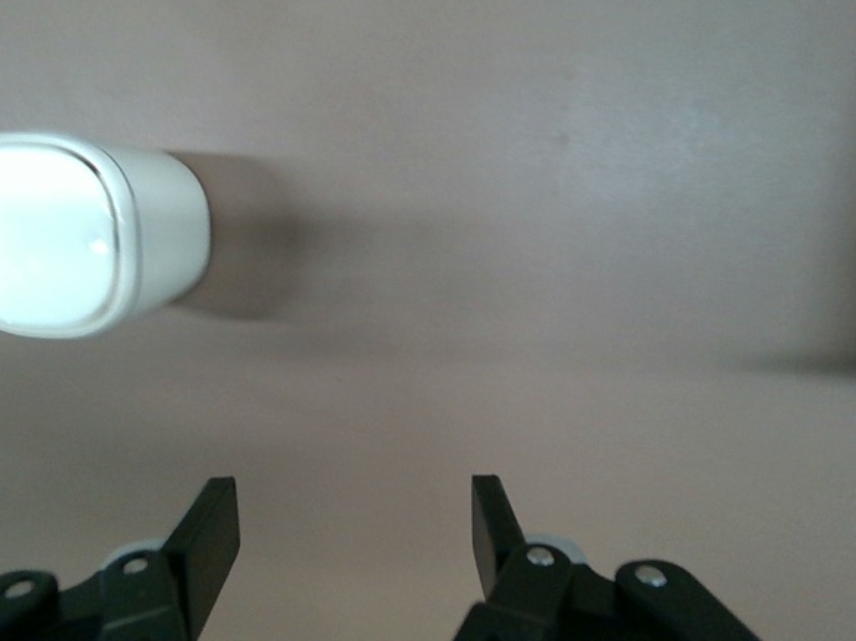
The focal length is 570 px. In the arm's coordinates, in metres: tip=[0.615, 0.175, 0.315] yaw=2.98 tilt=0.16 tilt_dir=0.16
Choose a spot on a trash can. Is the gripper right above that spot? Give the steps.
Trash can: pixel (68, 236)
Where the gripper would land: (440, 287)
Gap right in the image ≈ -0.221 m
Gap up in the image ≈ 0.056 m
Image right, in the arm's axes = (cos(yaw), sin(yaw)) = (cos(2.98), sin(2.98)) = (-0.987, 0.161)
Image up, in the arm's axes = (-sin(yaw), cos(yaw)) = (-0.161, -0.987)
Move = gap right × image right + gap up × image up = -0.221 × (-0.987, 0.161) + 0.056 × (-0.161, -0.987) = (0.209, -0.091) m
New position = tip + move = (0.615, 0.175) + (0.209, -0.091) = (0.824, 0.084) m
Length of the move = √(0.209² + (-0.091)²) = 0.228 m
Lined up (within 0.02 m)? 0.228 ≥ 0.02, so no
